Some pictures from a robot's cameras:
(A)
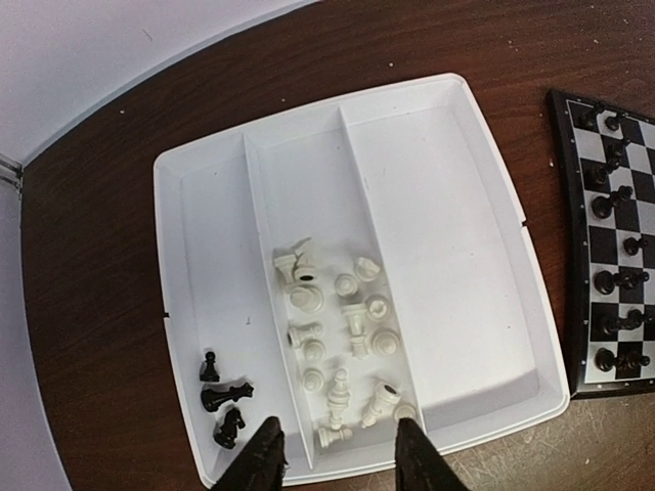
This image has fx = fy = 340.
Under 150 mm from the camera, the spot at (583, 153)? no
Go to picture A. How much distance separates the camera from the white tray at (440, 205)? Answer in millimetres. about 263 mm
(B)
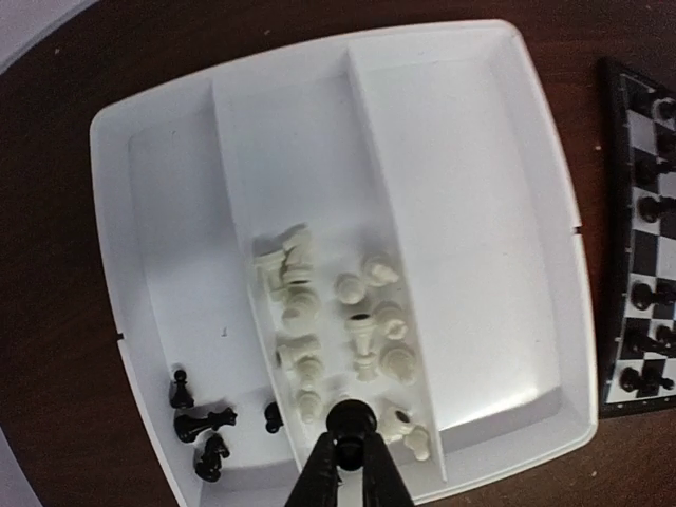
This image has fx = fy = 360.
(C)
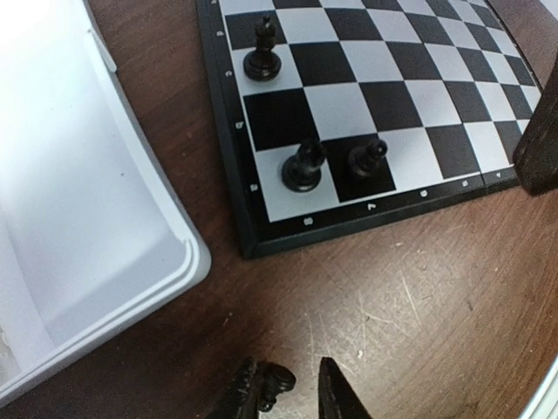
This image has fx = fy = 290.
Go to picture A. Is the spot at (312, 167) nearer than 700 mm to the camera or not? yes
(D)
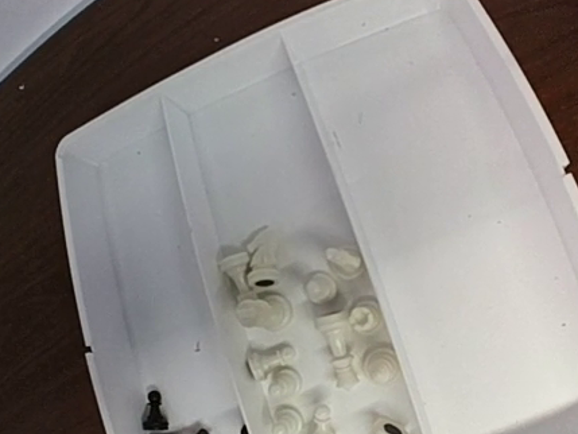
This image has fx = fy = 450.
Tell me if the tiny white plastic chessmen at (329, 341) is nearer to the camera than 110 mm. no
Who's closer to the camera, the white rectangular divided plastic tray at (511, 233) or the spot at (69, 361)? the white rectangular divided plastic tray at (511, 233)
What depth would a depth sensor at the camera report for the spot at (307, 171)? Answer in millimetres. about 255 mm
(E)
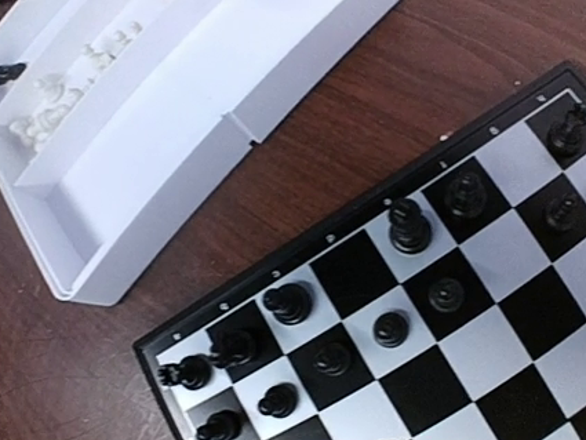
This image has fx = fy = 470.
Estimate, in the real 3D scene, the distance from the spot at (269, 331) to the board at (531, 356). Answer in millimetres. about 122 mm
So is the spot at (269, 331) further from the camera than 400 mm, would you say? no
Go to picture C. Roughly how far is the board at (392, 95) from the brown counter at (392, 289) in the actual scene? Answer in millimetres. about 106 mm
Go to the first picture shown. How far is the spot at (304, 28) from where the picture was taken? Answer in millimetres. about 325 mm
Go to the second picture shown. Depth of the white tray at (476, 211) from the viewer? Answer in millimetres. about 209 mm
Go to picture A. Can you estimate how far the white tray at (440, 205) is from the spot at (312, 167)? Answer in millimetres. about 109 mm
